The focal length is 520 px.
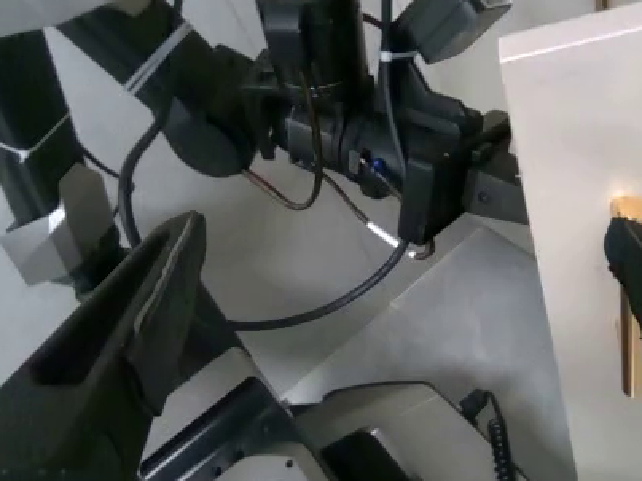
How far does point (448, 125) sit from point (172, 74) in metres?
0.188

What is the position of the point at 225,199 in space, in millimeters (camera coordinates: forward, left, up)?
(808, 142, 61)

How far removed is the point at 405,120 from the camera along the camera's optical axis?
0.304 metres

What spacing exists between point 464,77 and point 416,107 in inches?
18.54

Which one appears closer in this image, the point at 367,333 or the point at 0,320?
the point at 0,320

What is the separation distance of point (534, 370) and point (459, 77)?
497 mm

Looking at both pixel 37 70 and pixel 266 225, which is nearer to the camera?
pixel 37 70

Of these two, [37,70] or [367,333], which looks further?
[367,333]

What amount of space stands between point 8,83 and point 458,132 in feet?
0.911

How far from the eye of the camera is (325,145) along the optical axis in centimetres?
33.9

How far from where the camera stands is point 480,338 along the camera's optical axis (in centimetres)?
93.5

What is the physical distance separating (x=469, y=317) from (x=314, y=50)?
776mm

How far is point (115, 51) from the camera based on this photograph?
34.4 centimetres

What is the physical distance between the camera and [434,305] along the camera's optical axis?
1.028m

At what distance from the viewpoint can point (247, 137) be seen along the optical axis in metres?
0.385

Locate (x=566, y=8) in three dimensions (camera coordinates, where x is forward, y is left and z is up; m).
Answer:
(0.476, -0.234, 0.221)

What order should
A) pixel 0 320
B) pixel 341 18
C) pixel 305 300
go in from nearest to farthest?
pixel 341 18 → pixel 0 320 → pixel 305 300

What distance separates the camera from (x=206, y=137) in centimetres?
38.5

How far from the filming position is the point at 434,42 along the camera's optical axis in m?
0.275

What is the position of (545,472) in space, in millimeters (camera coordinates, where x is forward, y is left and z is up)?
(751, -337, -348)

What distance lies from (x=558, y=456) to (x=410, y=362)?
30.6cm

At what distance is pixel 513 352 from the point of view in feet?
2.918

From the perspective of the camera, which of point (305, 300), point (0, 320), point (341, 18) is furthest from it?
point (305, 300)
